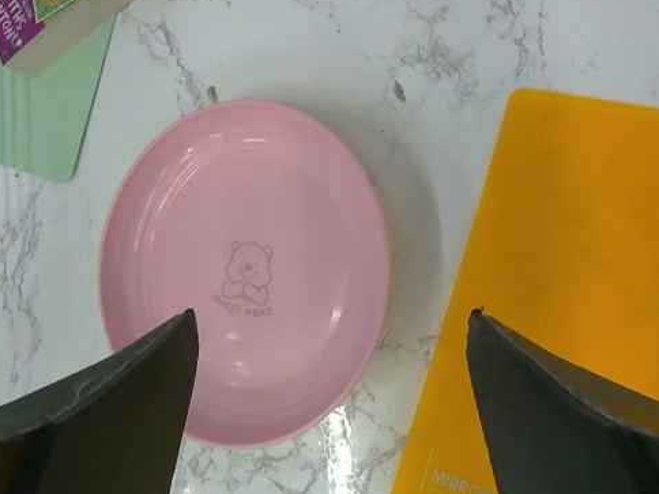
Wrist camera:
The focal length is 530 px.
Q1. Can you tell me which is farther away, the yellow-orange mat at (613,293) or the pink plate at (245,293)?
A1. pink plate

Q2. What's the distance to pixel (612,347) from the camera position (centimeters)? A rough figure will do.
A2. 26

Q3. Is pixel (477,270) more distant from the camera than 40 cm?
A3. No.

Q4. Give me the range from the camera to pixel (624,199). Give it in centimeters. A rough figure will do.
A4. 26

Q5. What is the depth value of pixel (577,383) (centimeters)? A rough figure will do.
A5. 9

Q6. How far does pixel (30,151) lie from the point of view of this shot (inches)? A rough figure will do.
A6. 16

